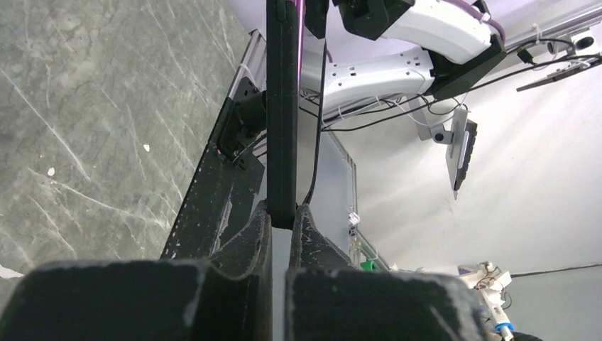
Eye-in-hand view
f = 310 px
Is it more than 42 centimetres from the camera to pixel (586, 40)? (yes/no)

Yes

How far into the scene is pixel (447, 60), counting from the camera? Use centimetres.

About 45.6 centimetres

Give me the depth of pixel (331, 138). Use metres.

About 0.968 metres

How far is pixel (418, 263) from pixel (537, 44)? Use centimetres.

About 165.9 centimetres

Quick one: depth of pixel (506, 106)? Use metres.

About 1.013 metres

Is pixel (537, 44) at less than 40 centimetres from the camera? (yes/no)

No

